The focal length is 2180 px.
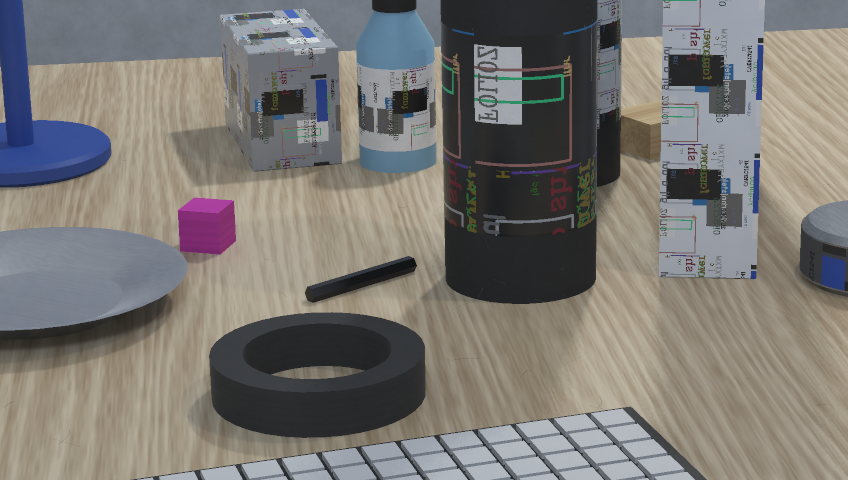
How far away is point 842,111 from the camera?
5.250 ft

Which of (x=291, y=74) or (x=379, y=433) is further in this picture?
(x=291, y=74)

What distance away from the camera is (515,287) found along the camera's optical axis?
1.230 metres

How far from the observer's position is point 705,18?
47.92 inches

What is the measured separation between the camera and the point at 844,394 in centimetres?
110.0

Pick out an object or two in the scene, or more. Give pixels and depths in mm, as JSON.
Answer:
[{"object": "box", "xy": [281, 89], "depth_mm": 1472}, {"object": "cube", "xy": [206, 225], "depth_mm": 1320}]

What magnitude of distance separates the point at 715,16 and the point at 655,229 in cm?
18.2

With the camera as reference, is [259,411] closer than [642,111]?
Yes

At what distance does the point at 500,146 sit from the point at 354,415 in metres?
0.211

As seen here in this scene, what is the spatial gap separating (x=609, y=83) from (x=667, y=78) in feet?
0.630

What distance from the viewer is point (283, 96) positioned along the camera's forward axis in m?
1.474

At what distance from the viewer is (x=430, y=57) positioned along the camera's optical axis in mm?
1466

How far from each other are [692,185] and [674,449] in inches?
10.87

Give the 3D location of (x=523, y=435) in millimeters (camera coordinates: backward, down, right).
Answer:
(-1023, 92, 47)

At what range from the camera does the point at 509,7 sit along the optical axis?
46.39 inches

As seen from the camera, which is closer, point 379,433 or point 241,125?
point 379,433

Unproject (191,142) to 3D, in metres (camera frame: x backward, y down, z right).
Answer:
(-1.557, -0.070, -0.166)

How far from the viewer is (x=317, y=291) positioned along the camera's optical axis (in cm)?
124.0
